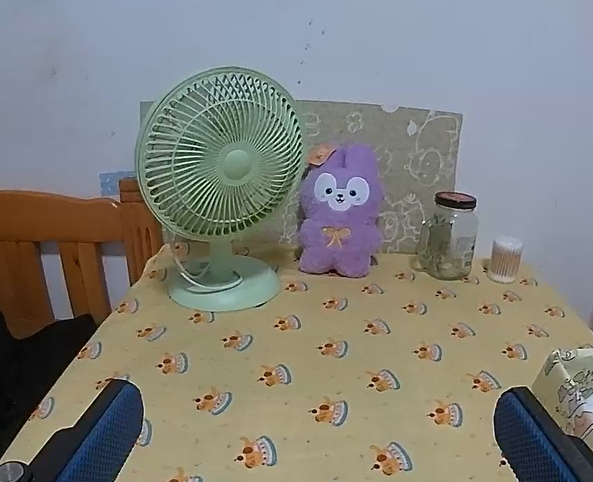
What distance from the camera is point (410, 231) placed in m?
0.799

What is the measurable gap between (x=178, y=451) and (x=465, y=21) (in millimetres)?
793

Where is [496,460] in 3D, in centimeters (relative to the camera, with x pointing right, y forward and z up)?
(17.9, 31.5, -19.7)

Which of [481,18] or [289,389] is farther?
[481,18]

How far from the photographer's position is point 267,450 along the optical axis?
34.2cm

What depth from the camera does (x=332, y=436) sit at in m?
0.358

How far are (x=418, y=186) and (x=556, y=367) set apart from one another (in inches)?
20.51

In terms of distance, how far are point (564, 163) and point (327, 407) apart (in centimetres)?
70.3

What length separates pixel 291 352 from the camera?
0.491 metres

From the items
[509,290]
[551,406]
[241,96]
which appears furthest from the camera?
[509,290]

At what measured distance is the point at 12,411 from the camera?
2.140ft

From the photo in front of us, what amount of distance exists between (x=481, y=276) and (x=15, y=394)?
953 mm

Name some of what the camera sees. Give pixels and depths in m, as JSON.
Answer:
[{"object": "worktop", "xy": [346, 367], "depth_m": 0.465}]

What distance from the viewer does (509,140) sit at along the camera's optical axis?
2.404 feet

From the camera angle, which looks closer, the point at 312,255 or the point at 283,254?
the point at 312,255

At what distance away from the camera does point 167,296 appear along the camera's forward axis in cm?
61.7

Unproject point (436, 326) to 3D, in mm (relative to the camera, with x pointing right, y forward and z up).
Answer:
(191, 549, -116)

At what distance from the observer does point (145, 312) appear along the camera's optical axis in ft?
1.859
